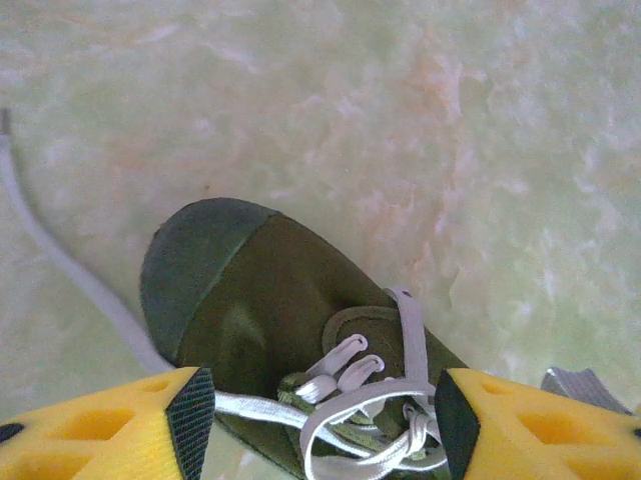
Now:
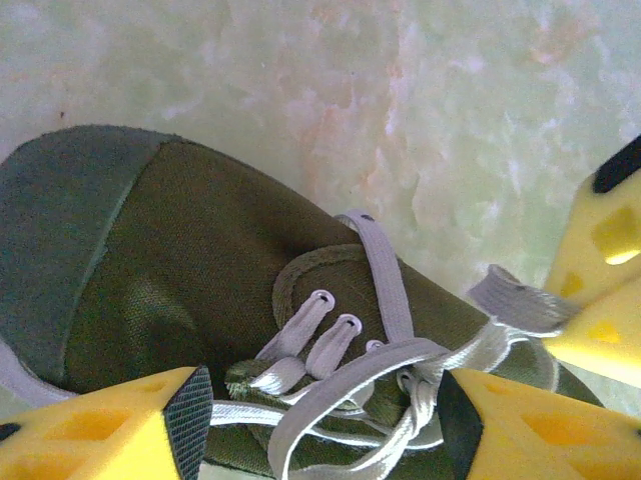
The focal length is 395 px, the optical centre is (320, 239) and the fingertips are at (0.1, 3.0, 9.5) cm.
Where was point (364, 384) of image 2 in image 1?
[375, 399]
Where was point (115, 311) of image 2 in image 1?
[217, 322]
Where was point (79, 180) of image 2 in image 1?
[214, 232]
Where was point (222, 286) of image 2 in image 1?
[290, 319]
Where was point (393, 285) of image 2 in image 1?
[417, 346]
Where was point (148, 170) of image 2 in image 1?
[258, 232]
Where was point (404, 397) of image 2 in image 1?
[405, 422]
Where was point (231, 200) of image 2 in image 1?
[308, 261]
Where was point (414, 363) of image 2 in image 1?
[416, 396]
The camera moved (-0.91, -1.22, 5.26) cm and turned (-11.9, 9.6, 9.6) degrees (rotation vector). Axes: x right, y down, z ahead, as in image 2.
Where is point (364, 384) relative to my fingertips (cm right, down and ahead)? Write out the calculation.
Match in image 1: (375, 399)
Lens distortion: small
With the camera's turn undone = (375, 399) rotated by (11.9, -9.6, -9.6) degrees = (325, 303)
Shift in y = 303 − 384 = -81 px
Pixels from centre = 303 − 239 = 64 px
Depth = (focal length × move down − pixels from centre × move ahead) / shift = (395 × (-1.22) − 64 × 5.26) / (-81) = (-481.9 − 336.64) / (-81) = -818.54 / (-81) = 10.1 cm
Right of the camera = (x − centre x) × depth / focal length = (364 − 320) × 10.1 / 395 = 1.1 cm
Down from the camera = (y − centre y) × depth / focal length = (384 − 239) × 10.1 / 395 = 3.7 cm
From the fingertips = (right, down, depth) − fingertips = (1.1, 3.7, 10.1) − (0.1, 3.0, 9.5) = (1.0, 0.7, 0.6) cm
Between the fingers? yes
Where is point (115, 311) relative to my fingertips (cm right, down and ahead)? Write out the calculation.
Match in image 1: (217, 322)
Lens distortion: small
With the camera's turn undone = (217, 322) rotated by (11.9, -9.6, -9.6) degrees = (156, 263)
Shift in y = 263 − 311 = -48 px
Pixels from centre = 263 − 239 = 24 px
Depth = (focal length × move down − pixels from centre × move ahead) / shift = (395 × (-1.22) − 24 × 5.26) / (-48) = (-481.9 − 126.24) / (-48) = -608.14 / (-48) = 12.7 cm
Right of the camera = (x − centre x) × depth / focal length = (115 − 320) × 12.7 / 395 = -6.6 cm
Down from the camera = (y − centre y) × depth / focal length = (311 − 239) × 12.7 / 395 = 2.3 cm
From the fingertips = (right, down, depth) − fingertips = (-6.6, 2.3, 12.7) − (0.1, 3.0, 9.5) = (-6.7, -0.7, 3.2) cm
Between the fingers? no
